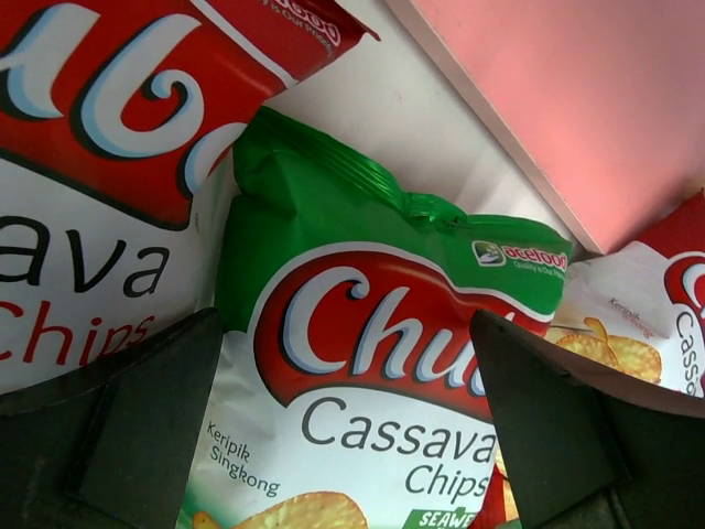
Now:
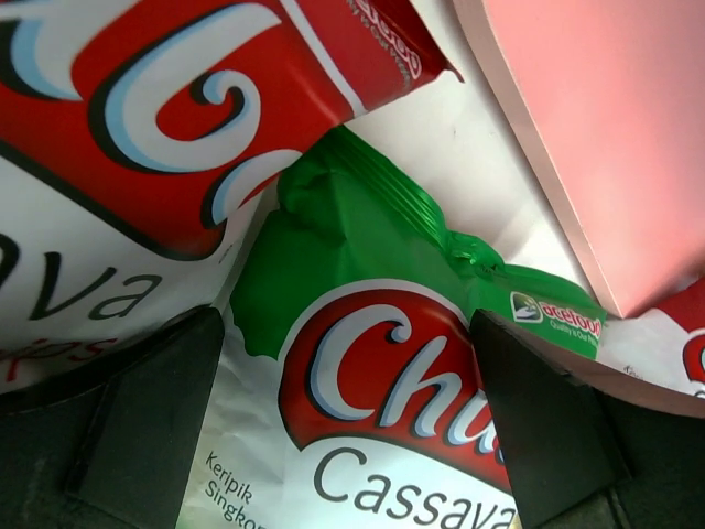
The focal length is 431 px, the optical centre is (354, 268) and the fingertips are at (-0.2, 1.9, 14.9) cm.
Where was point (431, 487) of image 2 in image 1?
[409, 421]
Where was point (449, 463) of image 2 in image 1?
[423, 398]
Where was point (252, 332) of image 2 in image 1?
[226, 309]
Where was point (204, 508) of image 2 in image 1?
[211, 470]
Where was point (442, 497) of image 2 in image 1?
[420, 429]
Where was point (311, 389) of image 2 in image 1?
[286, 351]
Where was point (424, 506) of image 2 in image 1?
[405, 438]
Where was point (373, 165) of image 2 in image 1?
[316, 142]
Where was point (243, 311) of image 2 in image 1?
[218, 294]
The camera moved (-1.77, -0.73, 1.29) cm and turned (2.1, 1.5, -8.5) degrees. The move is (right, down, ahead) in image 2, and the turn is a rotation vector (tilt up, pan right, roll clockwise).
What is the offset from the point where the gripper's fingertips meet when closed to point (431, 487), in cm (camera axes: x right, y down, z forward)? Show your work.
Same point in image 1: (409, 421)
Lens distortion: small
With the camera's turn undone = (409, 421) rotated by (-2.1, -1.5, 8.5) degrees = (374, 444)
Parallax in x = 374 - 431 = -57 px
Pixels from centre = 374 - 354 = 20 px
Depth = (focal length · move right - pixels from centre · move ahead) / parallax = (431 · (-1.77) - 20 · 1.29) / (-57) = (-762.87 - 25.8) / (-57) = -788.67 / (-57) = 13.8 cm
Right of the camera = (x - centre x) · depth / focal length = (431 - 354) · 13.8 / 431 = 2.5 cm
Down from the camera = (y - centre y) · depth / focal length = (487 - 268) · 13.8 / 431 = 7.0 cm
Offset = (right, down, depth) - fingertips = (2.5, 7.0, 13.8) - (-0.2, 1.9, 14.9) = (2.7, 5.1, -1.1) cm
Between the fingers? no
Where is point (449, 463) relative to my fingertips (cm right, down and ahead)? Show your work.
Same point in image 1: (423, 398)
Lens distortion: small
With the camera's turn undone = (423, 398) rotated by (-2.1, -1.5, 8.5) degrees = (391, 423)
Parallax in x = 391 - 449 = -58 px
Pixels from centre = 391 - 354 = 37 px
Depth = (focal length · move right - pixels from centre · move ahead) / parallax = (431 · (-1.77) - 37 · 1.29) / (-58) = (-762.87 - 47.73) / (-58) = -810.6 / (-58) = 14.0 cm
Right of the camera = (x - centre x) · depth / focal length = (449 - 354) · 14.0 / 431 = 3.1 cm
Down from the camera = (y - centre y) · depth / focal length = (463 - 268) · 14.0 / 431 = 6.3 cm
Offset = (right, down, depth) - fingertips = (3.1, 6.3, 14.0) - (-0.2, 1.9, 14.9) = (3.3, 4.4, -0.9) cm
Between the fingers? no
